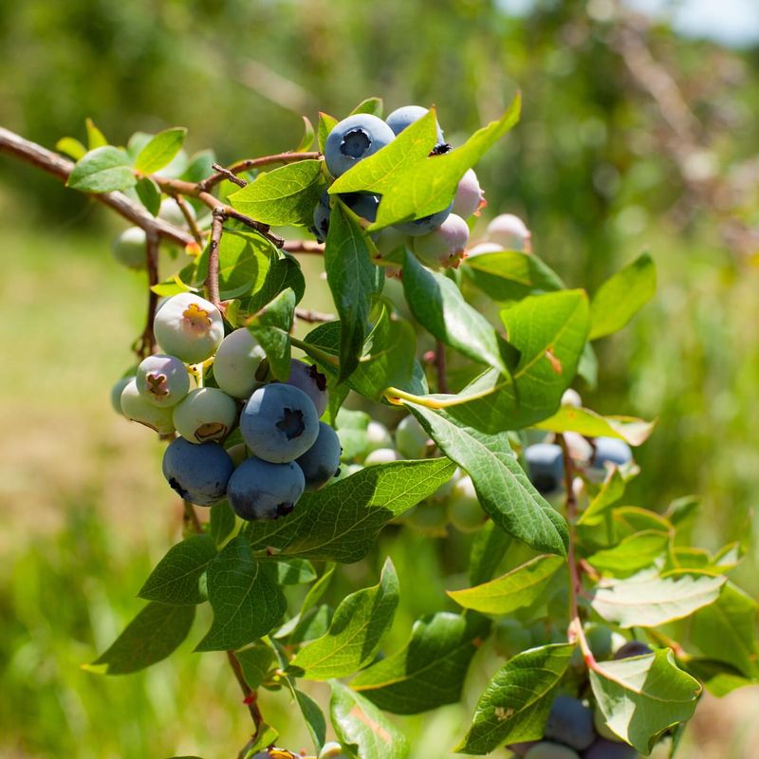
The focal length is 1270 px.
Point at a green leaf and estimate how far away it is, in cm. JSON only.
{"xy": [352, 511], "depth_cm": 24.4}
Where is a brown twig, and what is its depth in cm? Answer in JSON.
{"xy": [254, 165], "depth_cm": 26.8}
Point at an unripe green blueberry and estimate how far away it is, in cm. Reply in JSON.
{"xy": [189, 327], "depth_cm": 23.4}
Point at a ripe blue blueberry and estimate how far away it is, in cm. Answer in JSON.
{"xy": [265, 489], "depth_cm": 23.0}
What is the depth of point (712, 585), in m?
0.30
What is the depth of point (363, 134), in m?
0.24
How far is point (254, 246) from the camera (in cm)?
25.0
